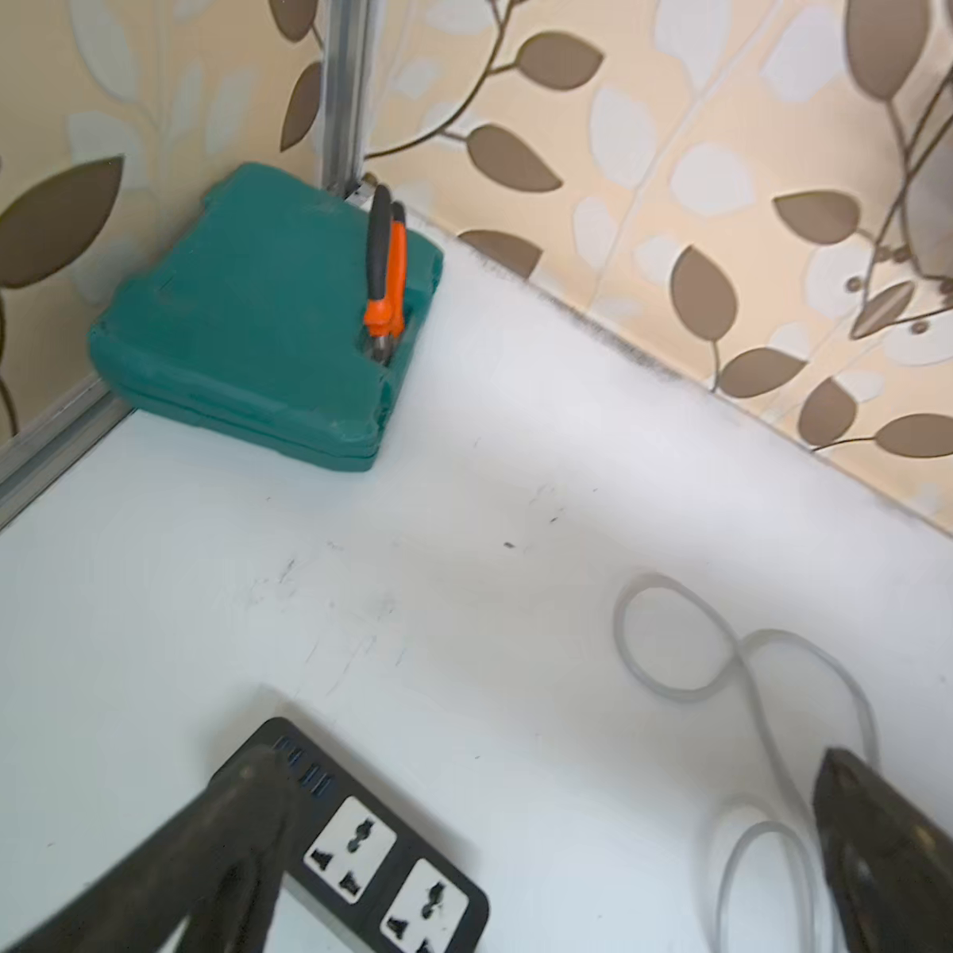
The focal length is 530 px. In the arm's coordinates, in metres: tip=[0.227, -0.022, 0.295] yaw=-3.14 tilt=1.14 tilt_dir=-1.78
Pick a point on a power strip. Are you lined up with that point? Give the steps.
Power strip: pixel (387, 885)
Going straight down, the gripper lands at: (348, 848)
Gap right in the image ≈ 0.024 m
Gap up in the image ≈ -0.015 m
Image right, in the arm's axes = (cos(yaw), sin(yaw)) = (cos(-3.14), sin(-3.14)) = (-1.000, -0.002)
Image up, in the arm's axes = (-sin(yaw), cos(yaw)) = (0.002, -1.000)
Move = gap right · image right + gap up · image up = 0.024 · (-1.000, -0.002) + (-0.015) · (0.002, -1.000) = (-0.024, 0.015) m
Target = tip + move = (0.227, -0.022) + (-0.024, 0.015) = (0.203, -0.007) m
Length of the move = √((-0.024)² + 0.015²) = 0.028 m
Lined up (within 0.02 m)? 0.028 ≥ 0.02, so no
